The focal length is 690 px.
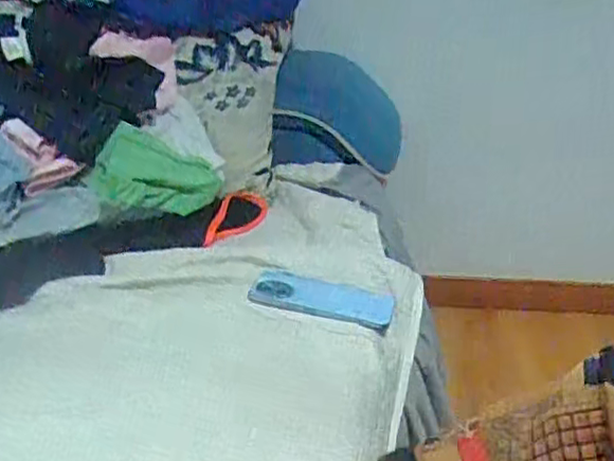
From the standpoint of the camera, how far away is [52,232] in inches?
35.18

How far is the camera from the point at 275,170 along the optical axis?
1.077 meters

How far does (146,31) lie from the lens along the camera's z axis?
1.177 m

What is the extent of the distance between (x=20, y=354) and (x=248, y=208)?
39.1 centimetres

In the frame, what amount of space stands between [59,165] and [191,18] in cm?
37.1

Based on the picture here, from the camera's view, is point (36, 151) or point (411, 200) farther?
point (411, 200)

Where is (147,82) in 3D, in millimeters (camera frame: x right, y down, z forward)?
(-239, -223, 1055)

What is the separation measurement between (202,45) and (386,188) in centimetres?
38.0

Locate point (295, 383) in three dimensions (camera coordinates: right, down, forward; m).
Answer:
(-0.011, 0.156, 0.704)

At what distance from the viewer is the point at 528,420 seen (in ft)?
1.198

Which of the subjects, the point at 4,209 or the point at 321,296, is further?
the point at 4,209

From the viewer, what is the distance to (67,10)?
44.09 inches

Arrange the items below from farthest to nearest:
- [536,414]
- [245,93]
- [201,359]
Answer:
1. [245,93]
2. [201,359]
3. [536,414]

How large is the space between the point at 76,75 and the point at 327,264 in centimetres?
54.4

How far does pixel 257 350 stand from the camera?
0.717 metres

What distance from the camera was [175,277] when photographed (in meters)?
0.839

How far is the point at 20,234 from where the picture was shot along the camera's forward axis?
2.911ft

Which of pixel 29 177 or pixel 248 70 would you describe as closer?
pixel 29 177

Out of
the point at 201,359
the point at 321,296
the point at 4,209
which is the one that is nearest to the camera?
the point at 201,359

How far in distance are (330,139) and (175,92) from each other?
258mm

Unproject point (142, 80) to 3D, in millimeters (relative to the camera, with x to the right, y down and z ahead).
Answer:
(-247, -227, 1058)

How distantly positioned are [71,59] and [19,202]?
0.315 m

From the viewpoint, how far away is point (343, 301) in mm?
799
